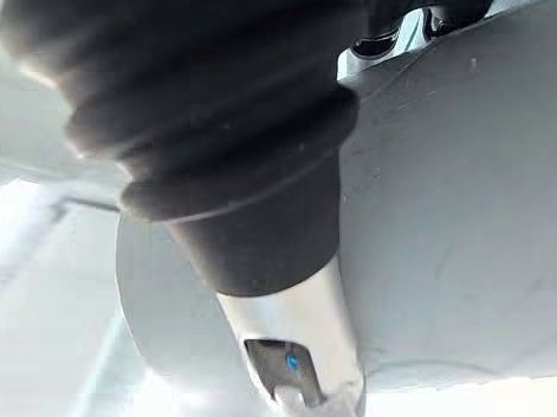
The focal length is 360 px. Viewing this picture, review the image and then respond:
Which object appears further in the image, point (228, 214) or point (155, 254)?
point (155, 254)

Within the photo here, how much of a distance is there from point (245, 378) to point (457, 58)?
10.1 centimetres

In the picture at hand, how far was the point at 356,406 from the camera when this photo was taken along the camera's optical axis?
0.09m

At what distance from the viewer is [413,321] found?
0.295 ft

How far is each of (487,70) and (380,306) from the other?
6.2 cm

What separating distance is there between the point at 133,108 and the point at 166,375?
8.8 centimetres

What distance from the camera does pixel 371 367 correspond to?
9.5 cm

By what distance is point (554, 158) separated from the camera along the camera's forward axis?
0.08 metres

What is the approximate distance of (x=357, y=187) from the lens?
0.291 feet

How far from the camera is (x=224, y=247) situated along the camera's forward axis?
6.8 cm

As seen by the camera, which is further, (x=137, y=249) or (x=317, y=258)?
(x=137, y=249)

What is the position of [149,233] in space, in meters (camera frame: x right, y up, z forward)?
(-0.038, -0.007, 0.104)

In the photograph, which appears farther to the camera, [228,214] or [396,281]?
[396,281]

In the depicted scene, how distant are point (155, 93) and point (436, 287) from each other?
0.07m

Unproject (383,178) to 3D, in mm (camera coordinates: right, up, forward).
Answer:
(26, 7, 88)

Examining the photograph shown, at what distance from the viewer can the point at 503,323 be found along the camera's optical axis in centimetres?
8.7

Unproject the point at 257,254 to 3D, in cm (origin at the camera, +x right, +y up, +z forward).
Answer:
(-0.4, -0.9, 6.9)

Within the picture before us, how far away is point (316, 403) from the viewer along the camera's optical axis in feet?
0.28

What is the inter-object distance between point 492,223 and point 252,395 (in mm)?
78

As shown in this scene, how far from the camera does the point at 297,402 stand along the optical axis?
0.09m
